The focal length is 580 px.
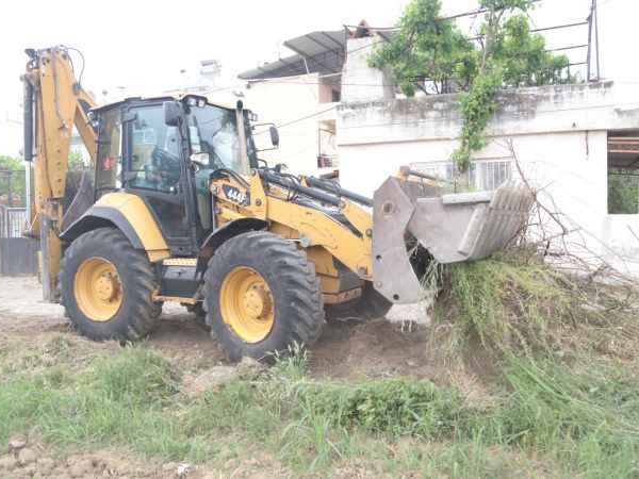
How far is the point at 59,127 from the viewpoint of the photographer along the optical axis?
7.01 meters

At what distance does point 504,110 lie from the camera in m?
10.1

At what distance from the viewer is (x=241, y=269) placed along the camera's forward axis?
5065 millimetres

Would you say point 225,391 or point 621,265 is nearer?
point 225,391

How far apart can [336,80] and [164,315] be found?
15.9m

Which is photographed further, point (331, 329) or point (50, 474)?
point (331, 329)

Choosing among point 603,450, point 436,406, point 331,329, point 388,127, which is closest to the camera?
point 603,450

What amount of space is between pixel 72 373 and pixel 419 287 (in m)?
2.97

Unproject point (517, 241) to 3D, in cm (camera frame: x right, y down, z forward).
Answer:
(155, 1, 450)

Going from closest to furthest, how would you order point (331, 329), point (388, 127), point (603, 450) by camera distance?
point (603, 450)
point (331, 329)
point (388, 127)

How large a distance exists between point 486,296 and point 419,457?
1.28 metres

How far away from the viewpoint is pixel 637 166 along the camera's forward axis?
1250cm

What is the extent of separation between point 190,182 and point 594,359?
4.02m

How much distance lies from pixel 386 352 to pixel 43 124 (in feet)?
16.0

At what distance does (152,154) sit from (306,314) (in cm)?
273

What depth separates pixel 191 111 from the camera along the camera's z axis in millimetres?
5964

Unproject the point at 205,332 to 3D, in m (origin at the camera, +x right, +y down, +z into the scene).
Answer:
(-1.30, 1.06, 6.60)

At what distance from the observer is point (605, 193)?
381 inches

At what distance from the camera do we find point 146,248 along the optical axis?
5850mm

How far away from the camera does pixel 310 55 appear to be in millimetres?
23188

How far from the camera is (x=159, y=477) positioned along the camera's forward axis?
3293mm

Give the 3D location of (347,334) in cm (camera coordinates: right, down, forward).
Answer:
(28, 95, 576)

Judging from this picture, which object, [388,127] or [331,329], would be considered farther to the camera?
[388,127]
